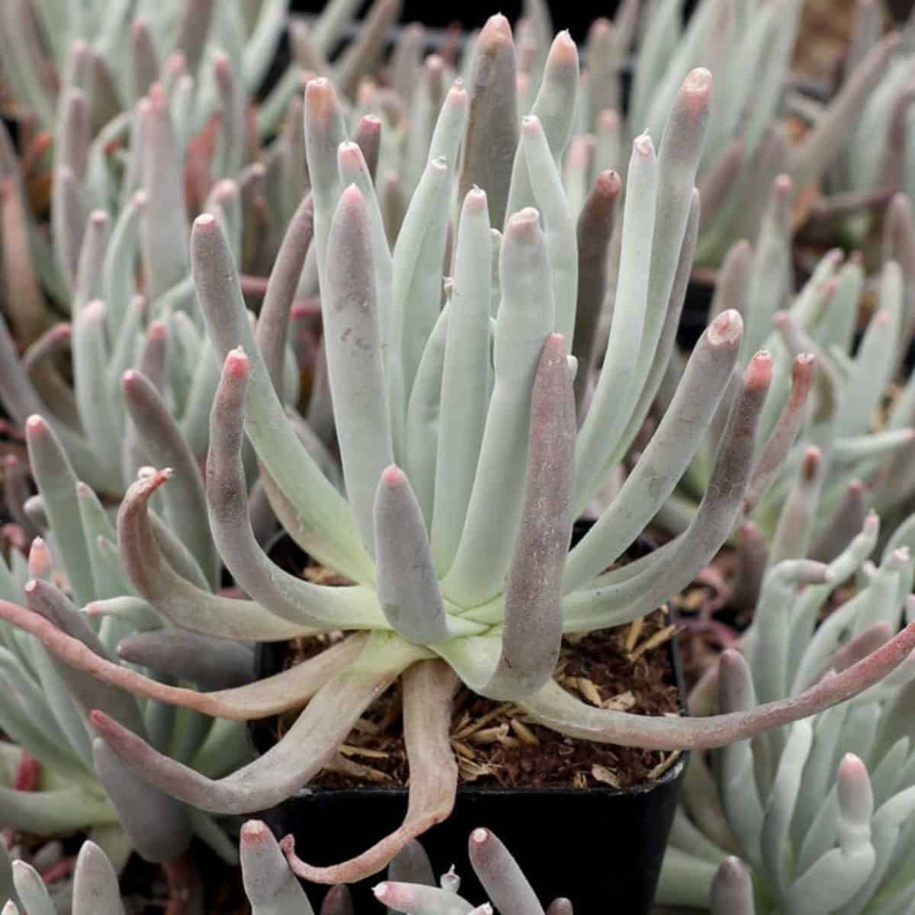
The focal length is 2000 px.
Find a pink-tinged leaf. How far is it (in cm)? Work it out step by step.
Position in the image: (540, 534)
Edges: (523, 694), (562, 339)
Apparent size = sqrt((562 - 523)^2 + (694 - 339)^2) = 357 px
Real size: about 6.5 cm
Depth = focal length * real size / apparent size = 2000 * 6.5 / 357 = 36.4 cm
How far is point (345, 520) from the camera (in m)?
0.42
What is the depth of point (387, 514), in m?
0.36
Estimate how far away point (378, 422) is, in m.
0.39
